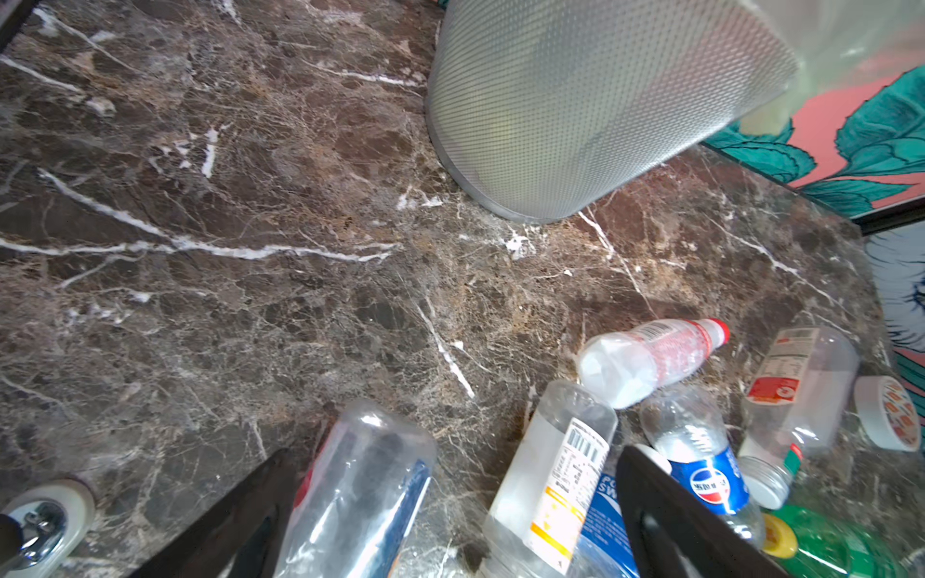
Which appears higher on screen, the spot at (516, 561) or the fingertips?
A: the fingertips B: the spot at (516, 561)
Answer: A
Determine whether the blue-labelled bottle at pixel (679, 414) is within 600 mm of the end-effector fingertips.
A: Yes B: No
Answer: A
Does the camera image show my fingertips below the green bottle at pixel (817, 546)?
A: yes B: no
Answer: B
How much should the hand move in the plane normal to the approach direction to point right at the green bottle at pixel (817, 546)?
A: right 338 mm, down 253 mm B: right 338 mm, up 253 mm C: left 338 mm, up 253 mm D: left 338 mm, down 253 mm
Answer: A
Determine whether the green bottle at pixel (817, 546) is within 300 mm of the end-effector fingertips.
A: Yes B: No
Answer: B
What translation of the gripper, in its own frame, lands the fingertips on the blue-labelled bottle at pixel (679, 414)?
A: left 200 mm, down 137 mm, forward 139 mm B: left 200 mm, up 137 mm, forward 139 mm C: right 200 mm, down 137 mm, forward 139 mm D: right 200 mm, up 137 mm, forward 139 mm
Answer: C
